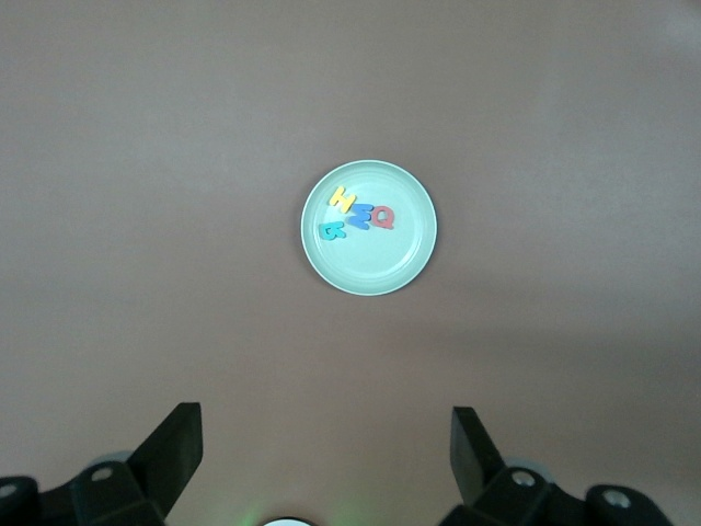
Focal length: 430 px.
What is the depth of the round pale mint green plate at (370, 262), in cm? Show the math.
Real span: about 20.0 cm
Edges: (369, 160), (369, 295)
Span in the image = 295 - 160 = 135 px
Depth = focal length * real span / span in the image = 430 * 20.0 / 135 = 63.7 cm
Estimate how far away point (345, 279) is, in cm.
65.0
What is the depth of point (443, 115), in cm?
62.8
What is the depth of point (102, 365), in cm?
68.7
